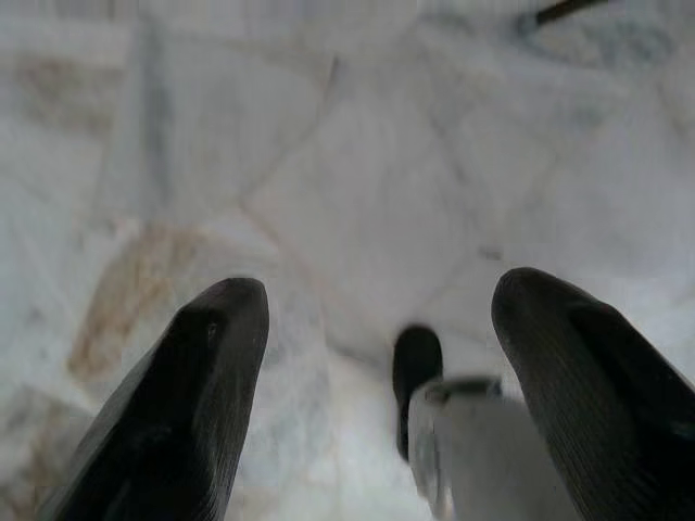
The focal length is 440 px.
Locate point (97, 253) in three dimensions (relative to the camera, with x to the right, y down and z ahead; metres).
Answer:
(-0.411, -0.011, 0.717)

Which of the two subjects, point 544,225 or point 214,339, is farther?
point 544,225

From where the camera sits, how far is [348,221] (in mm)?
675

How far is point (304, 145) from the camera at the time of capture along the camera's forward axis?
69.2cm

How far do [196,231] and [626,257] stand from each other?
652mm

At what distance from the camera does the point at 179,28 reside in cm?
78.5

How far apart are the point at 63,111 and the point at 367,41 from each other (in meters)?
0.573

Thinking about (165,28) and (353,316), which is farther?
(165,28)

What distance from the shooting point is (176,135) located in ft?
2.390

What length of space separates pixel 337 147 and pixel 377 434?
438mm

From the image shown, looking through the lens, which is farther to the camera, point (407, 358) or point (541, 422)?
point (407, 358)

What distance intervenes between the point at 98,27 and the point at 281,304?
65.7 centimetres

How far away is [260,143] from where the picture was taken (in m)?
0.699

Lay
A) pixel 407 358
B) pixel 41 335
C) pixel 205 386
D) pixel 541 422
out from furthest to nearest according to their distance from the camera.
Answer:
pixel 41 335, pixel 407 358, pixel 541 422, pixel 205 386

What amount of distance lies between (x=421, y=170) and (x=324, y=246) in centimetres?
18.9

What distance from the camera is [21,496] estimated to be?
691 millimetres

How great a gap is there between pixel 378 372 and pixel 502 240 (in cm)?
26.9

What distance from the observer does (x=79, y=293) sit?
71.1 cm

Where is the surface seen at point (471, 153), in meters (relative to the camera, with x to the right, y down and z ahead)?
(0.185, -0.162, 0.673)

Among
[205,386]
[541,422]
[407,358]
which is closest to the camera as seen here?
[205,386]

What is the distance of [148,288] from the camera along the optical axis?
0.698 meters

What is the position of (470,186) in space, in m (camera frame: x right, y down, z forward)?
(0.182, -0.112, 0.668)

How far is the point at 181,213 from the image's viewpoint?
2.307 feet
